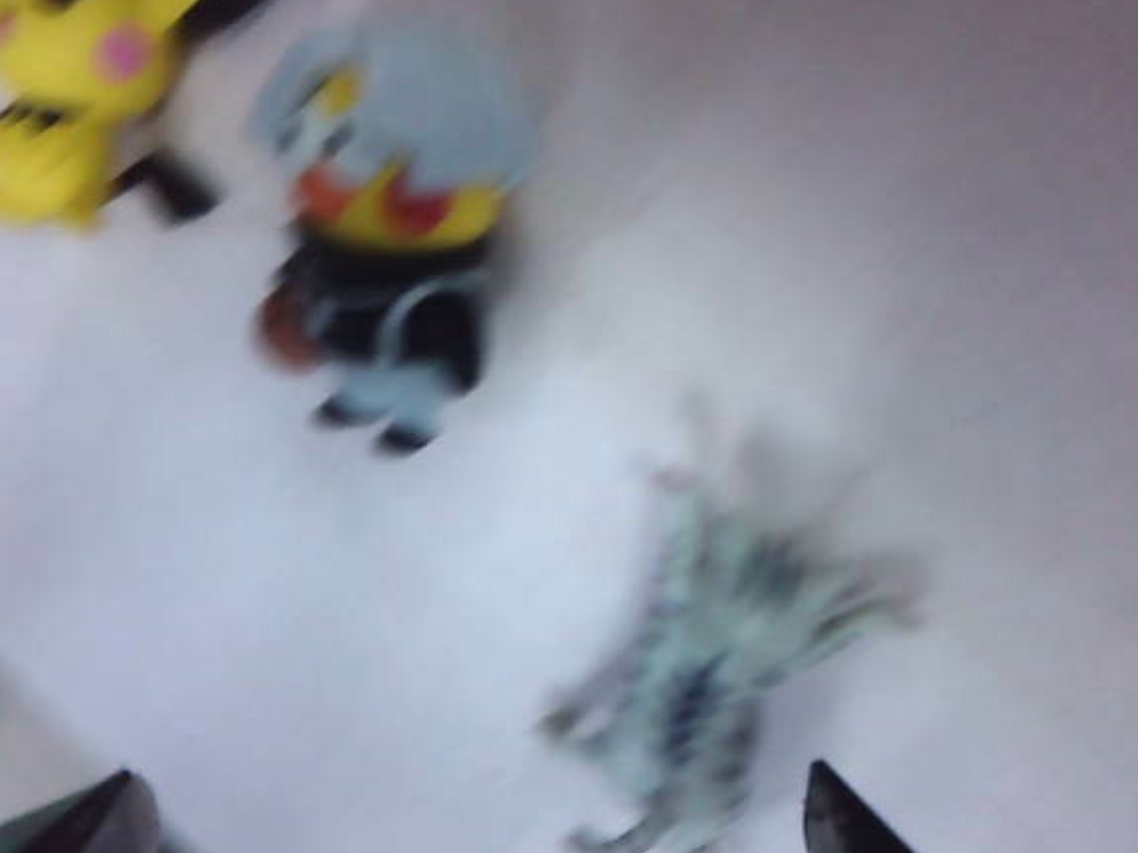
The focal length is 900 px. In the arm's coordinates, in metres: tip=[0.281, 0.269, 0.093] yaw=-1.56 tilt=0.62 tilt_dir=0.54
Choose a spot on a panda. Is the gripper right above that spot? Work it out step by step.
Panda: at (386, 236)
Going straight down, the gripper lands at: (630, 649)
Error right in the image ≈ -0.028 m
Error up in the image ≈ 0.063 m
Image right, in the arm's axes = (cos(yaw), sin(yaw)) = (cos(-1.56), sin(-1.56)) = (0.011, -1.000)
Image up, in the arm's axes = (-sin(yaw), cos(yaw)) = (1.000, 0.011)
Move = error right × image right + error up × image up = -0.028 × (0.011, -1.000) + 0.063 × (1.000, 0.011) = (0.063, 0.029) m
Goal = tip + move = (0.281, 0.269) + (0.063, 0.029) = (0.344, 0.298) m
Length of the move = √(0.063² + 0.029²) = 0.069 m
Lined up (within 0.02 m)? 0.069 ≥ 0.02, so no
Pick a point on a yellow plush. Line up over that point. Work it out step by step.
Yellow plush: at (60, 68)
Going straight down, the gripper lands at: (630, 649)
Error right in the image ≈ -0.092 m
Error up in the image ≈ 0.094 m
Image right, in the arm's axes = (cos(yaw), sin(yaw)) = (cos(-1.56), sin(-1.56)) = (0.011, -1.000)
Image up, in the arm's axes = (-sin(yaw), cos(yaw)) = (1.000, 0.011)
Move = error right × image right + error up × image up = -0.092 × (0.011, -1.000) + 0.094 × (1.000, 0.011) = (0.093, 0.093) m
Goal = tip + move = (0.281, 0.269) + (0.093, 0.093) = (0.374, 0.362) m
Length of the move = √(0.093² + 0.093²) = 0.132 m
Lined up before the move (within 0.02 m)? 0.132 ≥ 0.02, so no
